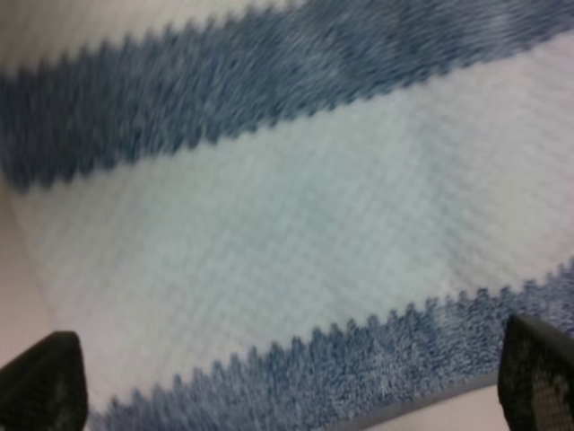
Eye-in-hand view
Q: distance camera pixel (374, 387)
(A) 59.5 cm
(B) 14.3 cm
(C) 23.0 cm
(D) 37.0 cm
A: C
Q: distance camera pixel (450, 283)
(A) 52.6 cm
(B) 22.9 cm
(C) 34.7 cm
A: B
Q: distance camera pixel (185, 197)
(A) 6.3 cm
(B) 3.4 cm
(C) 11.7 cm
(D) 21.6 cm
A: D
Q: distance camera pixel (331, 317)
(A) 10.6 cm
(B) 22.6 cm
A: B
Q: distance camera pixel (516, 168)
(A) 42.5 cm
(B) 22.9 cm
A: B
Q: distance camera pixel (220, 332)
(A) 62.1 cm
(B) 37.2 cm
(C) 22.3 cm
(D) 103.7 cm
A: C
